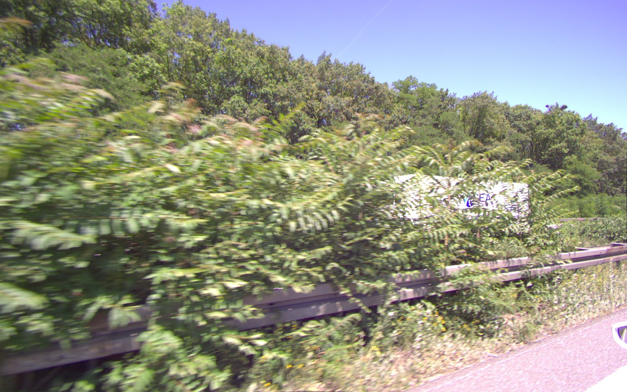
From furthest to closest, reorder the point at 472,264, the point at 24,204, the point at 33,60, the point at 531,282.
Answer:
the point at 531,282 > the point at 472,264 > the point at 33,60 > the point at 24,204

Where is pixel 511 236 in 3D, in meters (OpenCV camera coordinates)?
(3.11, 0.59, 5.12)

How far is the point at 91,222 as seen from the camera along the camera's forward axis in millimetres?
1930

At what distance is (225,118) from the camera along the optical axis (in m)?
2.54

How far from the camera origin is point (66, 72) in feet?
8.06

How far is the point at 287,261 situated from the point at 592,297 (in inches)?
192

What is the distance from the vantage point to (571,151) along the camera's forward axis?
6550 centimetres

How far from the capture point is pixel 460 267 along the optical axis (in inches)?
142

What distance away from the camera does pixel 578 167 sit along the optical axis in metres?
58.4

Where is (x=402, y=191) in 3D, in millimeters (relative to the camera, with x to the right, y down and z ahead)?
(870, -69, 3234)

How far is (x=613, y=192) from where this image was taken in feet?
223

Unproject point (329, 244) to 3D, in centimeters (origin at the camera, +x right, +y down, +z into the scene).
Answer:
(13, 40, 290)

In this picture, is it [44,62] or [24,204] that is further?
[44,62]

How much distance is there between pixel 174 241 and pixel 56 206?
0.69m

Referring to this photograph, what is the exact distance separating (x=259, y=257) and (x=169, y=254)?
0.73 metres

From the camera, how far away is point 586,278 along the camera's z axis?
5.49 m

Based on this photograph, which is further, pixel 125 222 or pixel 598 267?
pixel 598 267

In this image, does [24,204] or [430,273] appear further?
[430,273]

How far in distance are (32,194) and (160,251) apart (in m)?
0.89

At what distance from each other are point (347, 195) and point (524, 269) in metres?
3.37

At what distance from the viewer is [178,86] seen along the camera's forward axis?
2.35m

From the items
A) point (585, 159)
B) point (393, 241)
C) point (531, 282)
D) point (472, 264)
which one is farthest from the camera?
point (585, 159)

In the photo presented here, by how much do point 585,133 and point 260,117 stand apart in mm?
87132
